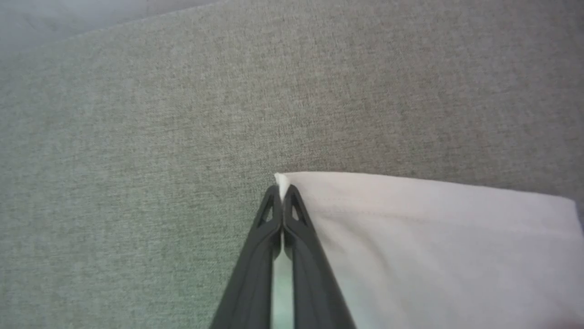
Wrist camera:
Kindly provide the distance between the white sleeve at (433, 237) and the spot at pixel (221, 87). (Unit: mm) around 130 millimeters
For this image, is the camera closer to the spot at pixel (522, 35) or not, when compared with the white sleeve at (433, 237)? no
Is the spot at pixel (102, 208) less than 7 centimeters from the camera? no
